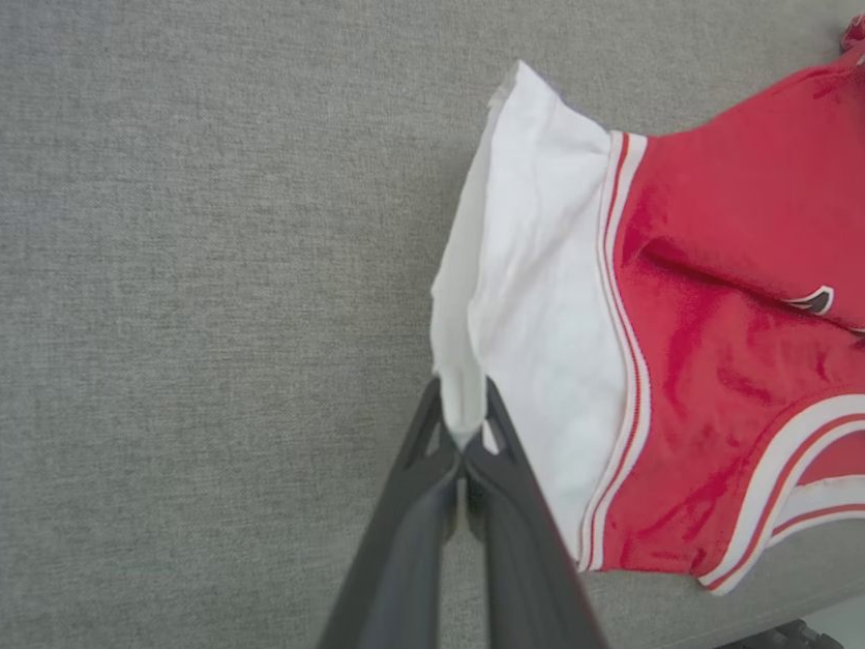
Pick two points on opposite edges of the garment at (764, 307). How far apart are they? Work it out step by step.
Real span ≈ 21.0 cm
Edge pixels: (750, 100), (781, 538)
Span in the image = √((781 - 750)² + (538 - 100)²) = 439 px
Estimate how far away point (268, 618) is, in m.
0.156
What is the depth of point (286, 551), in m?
0.159
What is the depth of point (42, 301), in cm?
14.4
